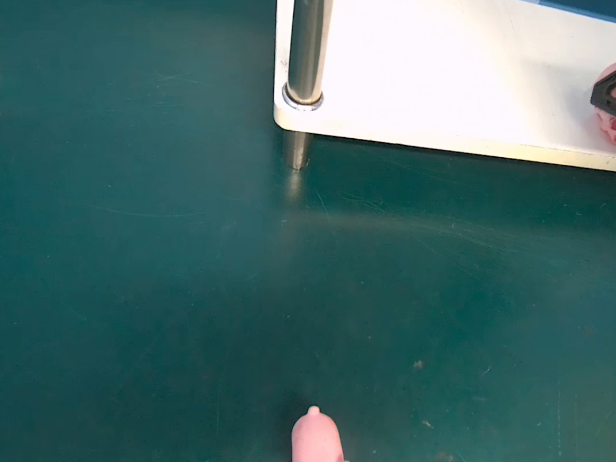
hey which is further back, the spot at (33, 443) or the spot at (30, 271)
I'd go with the spot at (30, 271).
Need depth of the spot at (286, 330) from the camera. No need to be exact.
About 27 centimetres from the camera.
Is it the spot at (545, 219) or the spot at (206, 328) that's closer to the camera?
The spot at (206, 328) is nearer the lens.
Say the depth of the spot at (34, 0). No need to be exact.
The spot at (34, 0) sits about 39 centimetres away.
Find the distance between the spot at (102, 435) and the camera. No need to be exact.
Maybe 24 centimetres.
